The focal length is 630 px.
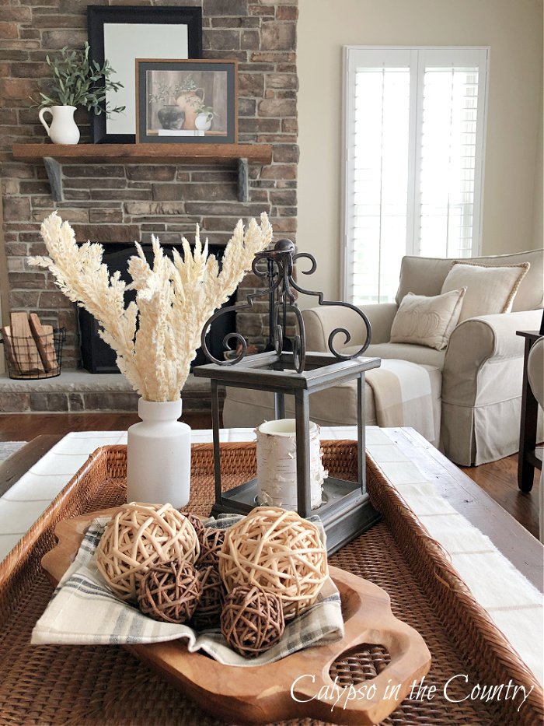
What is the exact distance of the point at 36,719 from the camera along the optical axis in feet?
1.77

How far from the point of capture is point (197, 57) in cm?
383

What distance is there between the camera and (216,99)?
3756 millimetres

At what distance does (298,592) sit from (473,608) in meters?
0.18

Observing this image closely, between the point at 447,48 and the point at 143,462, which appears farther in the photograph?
the point at 447,48

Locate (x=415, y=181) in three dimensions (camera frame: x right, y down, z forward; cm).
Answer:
(97, -122, 424)

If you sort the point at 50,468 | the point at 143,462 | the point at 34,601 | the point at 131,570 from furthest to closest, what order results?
the point at 50,468 → the point at 143,462 → the point at 34,601 → the point at 131,570

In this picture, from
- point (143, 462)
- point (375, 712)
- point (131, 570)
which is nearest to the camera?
point (375, 712)

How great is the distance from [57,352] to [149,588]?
366 centimetres

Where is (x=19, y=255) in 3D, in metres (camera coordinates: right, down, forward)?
(-1.61, -0.68, 4.00)

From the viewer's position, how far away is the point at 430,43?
4.12m

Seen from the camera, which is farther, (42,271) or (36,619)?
(42,271)

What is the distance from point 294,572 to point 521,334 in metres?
2.10

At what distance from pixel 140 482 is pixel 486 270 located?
257 centimetres

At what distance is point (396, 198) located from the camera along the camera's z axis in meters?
4.27

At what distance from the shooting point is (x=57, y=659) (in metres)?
0.63

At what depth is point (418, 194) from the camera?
4258mm

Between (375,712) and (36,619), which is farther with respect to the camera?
(36,619)

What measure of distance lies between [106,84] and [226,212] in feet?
3.40

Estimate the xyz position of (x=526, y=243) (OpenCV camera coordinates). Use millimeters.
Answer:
(1753, -819, 4332)

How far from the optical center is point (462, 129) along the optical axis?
4.18 metres

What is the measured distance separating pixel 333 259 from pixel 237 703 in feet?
13.1

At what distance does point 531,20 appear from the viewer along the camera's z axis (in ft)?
13.5
